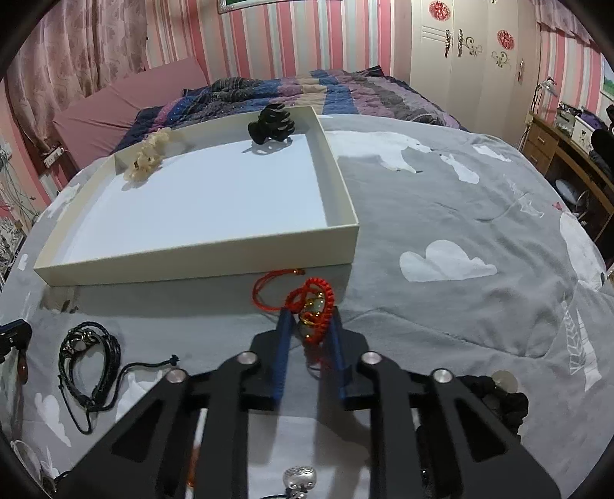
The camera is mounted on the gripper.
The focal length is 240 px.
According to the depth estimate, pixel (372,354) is 7.8 cm from the camera.
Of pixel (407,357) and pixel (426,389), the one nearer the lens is pixel (426,389).
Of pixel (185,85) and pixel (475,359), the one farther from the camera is pixel (185,85).
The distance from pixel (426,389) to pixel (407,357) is 4.9 cm.
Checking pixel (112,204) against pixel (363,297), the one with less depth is pixel (363,297).
